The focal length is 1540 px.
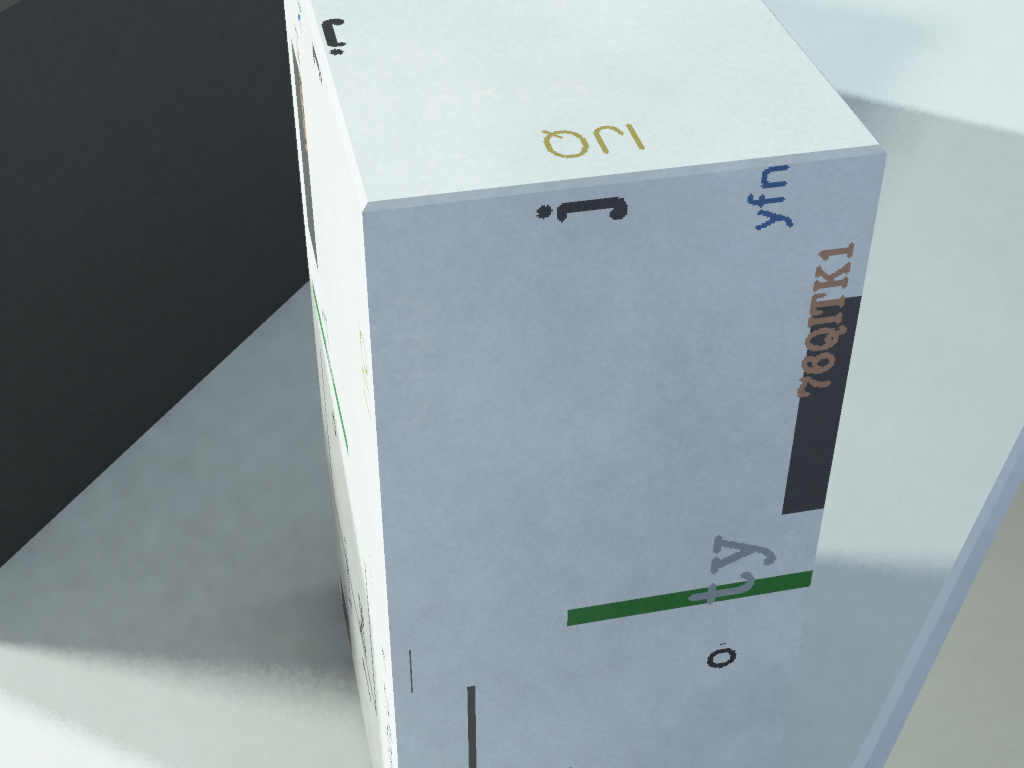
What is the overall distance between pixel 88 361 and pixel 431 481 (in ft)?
0.587

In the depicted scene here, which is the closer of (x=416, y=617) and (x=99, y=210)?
(x=416, y=617)

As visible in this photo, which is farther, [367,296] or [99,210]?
[99,210]

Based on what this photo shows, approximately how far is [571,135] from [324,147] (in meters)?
0.045

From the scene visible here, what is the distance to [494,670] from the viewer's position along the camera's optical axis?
0.227 meters

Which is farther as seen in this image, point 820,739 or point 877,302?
point 877,302

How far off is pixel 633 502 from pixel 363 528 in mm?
50

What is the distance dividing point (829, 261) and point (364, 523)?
8.5cm

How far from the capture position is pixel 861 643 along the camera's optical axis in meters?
0.333

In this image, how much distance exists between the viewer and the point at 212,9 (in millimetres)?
360

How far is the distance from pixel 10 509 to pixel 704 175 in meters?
0.219

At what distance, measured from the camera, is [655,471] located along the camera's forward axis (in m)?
0.209

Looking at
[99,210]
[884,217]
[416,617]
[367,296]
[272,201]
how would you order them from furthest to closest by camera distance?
[884,217], [272,201], [99,210], [416,617], [367,296]

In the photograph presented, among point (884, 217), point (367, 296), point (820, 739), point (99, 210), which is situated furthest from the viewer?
point (884, 217)

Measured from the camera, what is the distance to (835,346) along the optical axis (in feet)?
0.664

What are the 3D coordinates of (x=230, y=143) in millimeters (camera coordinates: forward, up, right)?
(383, 60, -70)

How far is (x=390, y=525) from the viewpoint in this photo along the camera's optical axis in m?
0.204

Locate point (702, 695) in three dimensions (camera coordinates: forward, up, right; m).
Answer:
(0.241, -0.049, 0.030)

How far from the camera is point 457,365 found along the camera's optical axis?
0.190 meters

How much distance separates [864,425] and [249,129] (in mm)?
172

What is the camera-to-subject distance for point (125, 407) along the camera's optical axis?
375 millimetres

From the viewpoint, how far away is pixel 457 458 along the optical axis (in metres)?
0.200

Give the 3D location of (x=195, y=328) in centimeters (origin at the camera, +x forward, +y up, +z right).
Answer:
(39.3, 1.4, -8.1)
